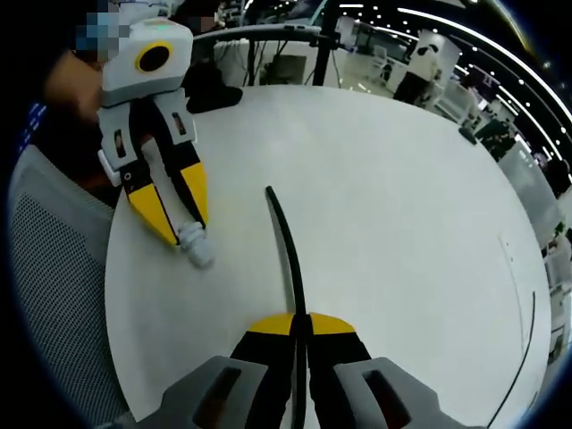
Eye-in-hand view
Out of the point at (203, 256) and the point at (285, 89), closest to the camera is the point at (203, 256).
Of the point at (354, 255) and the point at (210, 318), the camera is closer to the point at (210, 318).
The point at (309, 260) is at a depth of 14 centimetres.
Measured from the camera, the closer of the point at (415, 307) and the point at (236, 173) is the point at (415, 307).
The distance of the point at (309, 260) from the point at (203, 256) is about 8 centimetres.
